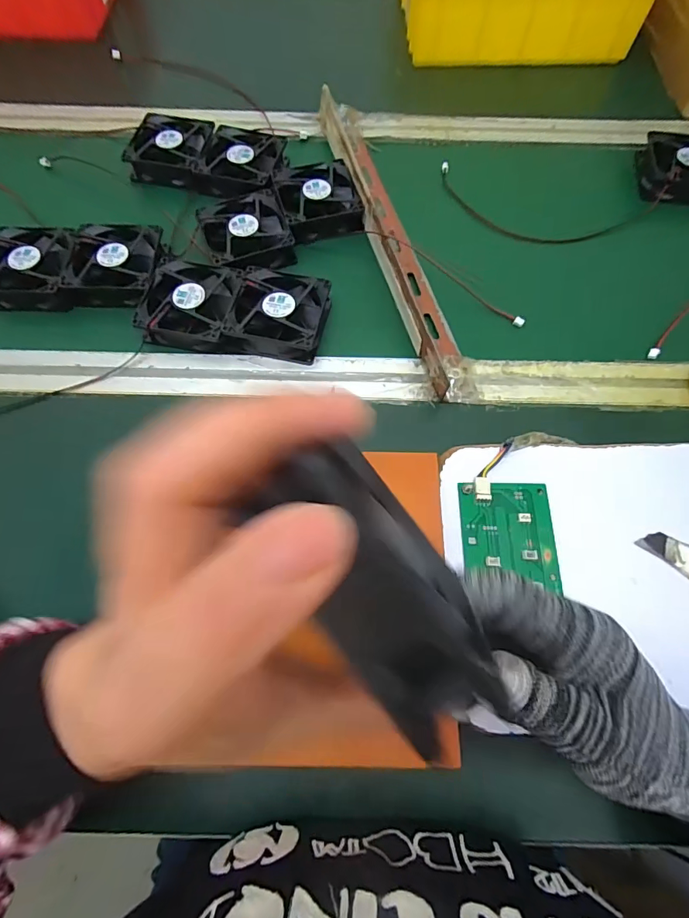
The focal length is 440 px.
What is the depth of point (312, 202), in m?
0.436
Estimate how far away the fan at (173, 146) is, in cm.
46.7
